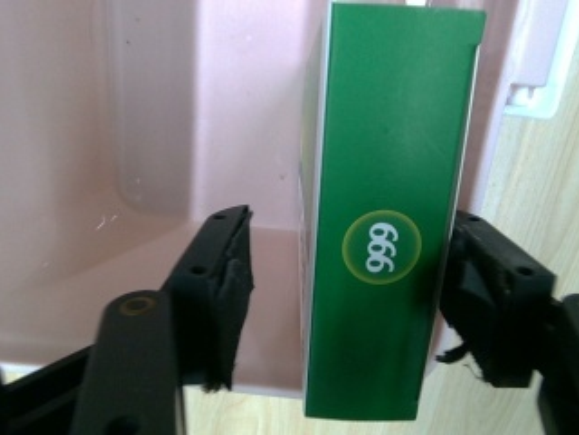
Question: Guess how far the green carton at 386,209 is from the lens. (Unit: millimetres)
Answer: Approximately 74mm.

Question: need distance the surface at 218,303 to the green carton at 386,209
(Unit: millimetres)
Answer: Roughly 37mm.

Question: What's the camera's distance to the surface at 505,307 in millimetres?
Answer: Roughly 70mm.

